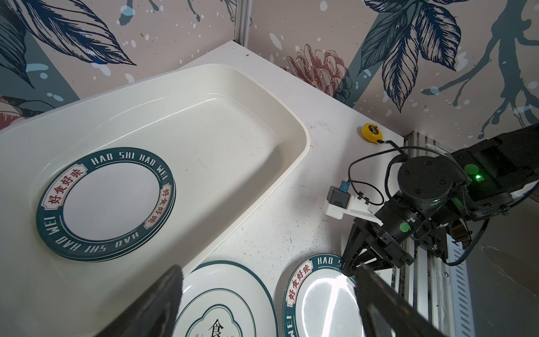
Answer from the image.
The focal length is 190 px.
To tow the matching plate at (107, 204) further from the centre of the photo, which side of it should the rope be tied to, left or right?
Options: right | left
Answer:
left
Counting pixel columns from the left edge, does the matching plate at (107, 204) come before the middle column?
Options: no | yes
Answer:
yes
